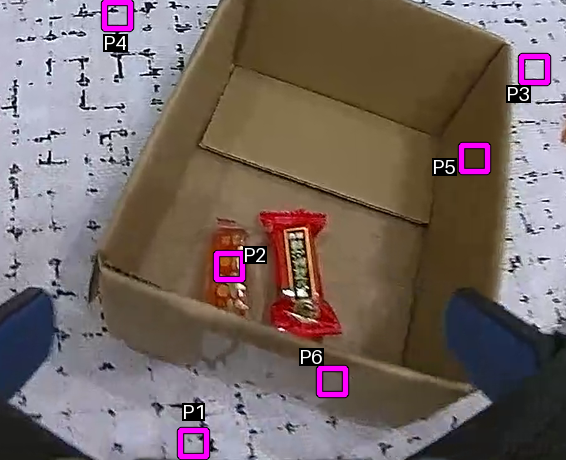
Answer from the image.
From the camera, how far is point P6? About 248mm
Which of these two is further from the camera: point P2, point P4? Point P4
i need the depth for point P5 About 321mm
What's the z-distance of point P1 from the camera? About 288mm
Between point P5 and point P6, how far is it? About 148mm
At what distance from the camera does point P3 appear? About 444mm
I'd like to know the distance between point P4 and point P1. About 282mm
